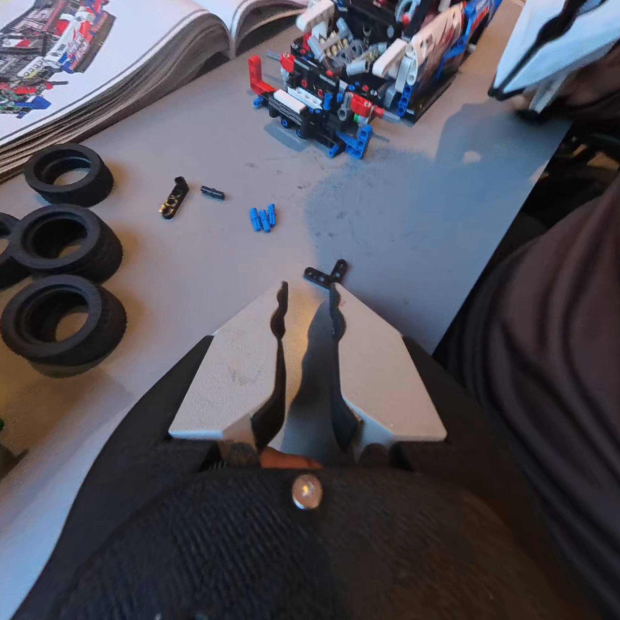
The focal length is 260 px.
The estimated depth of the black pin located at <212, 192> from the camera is 0.18 meters.
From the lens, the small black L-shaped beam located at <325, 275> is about 0.17 meters away.
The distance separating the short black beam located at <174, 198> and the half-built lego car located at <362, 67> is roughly 0.17 meters.
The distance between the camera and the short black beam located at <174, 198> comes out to 0.18 meters.
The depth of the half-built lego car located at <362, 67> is 0.20 meters.
